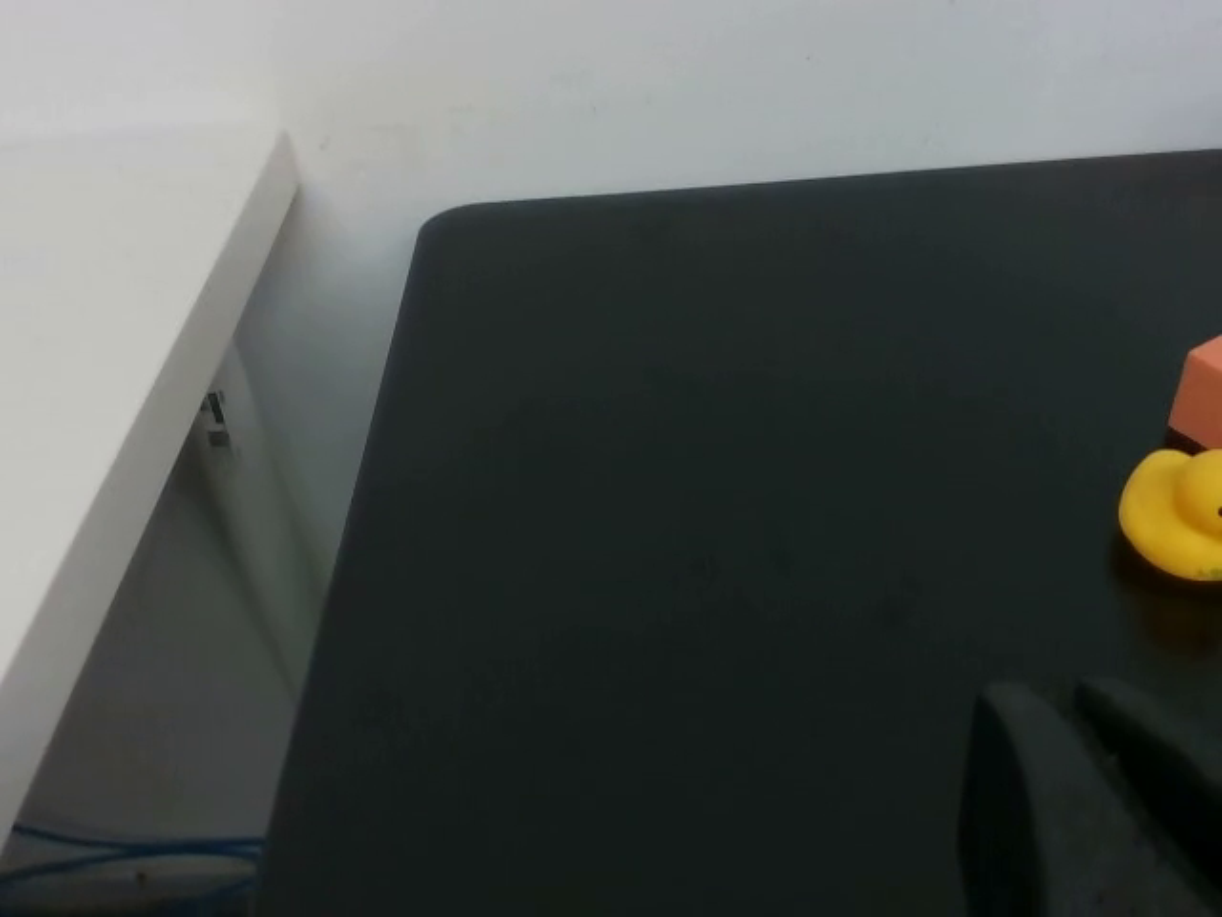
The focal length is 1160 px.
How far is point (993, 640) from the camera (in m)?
0.416
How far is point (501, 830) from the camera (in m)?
0.369
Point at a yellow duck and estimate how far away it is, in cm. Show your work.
Location: (1177, 512)
Endpoints: (1169, 449), (1169, 575)
Span in the image = 575 - 449 = 126 px
Real span: about 5.0 cm
Depth = focal length * real span / span in the image = 1160 * 5.0 / 126 = 46.0 cm
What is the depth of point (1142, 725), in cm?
10.3
